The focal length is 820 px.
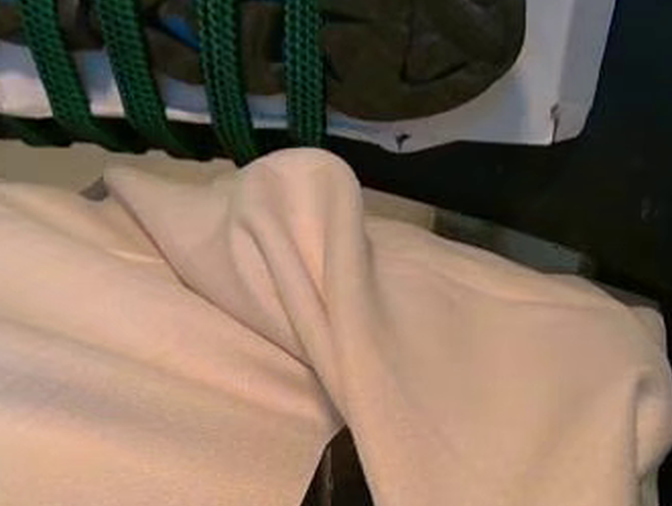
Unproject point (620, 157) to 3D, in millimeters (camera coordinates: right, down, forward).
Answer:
(103, -34, 303)

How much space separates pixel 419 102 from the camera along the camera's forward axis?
28.2cm

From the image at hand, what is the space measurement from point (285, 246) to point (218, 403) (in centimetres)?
2.4

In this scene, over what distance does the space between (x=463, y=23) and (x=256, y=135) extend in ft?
0.277

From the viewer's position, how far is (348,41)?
27.1 centimetres

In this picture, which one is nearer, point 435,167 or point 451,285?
point 451,285

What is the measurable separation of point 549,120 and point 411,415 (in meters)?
0.230

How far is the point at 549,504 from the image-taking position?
0.074 meters

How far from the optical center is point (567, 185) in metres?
0.308

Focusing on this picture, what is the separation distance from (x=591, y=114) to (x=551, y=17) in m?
0.038

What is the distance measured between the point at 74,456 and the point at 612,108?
0.244 meters

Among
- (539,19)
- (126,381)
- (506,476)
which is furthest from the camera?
(539,19)

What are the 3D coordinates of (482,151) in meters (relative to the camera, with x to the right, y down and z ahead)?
(0.053, -0.037, 0.304)

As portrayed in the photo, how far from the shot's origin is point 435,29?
26.6 centimetres

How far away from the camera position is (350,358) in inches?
3.79

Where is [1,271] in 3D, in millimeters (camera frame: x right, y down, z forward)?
(-57, 3, 139)

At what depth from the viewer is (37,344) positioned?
0.118 m

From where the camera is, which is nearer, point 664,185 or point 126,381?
point 126,381

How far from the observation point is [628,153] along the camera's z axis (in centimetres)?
30.2

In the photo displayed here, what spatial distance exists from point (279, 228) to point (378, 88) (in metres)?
0.166

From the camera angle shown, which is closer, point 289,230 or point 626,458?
point 626,458

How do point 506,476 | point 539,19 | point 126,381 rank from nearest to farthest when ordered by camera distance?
point 506,476
point 126,381
point 539,19

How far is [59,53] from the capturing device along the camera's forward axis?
29.9 cm
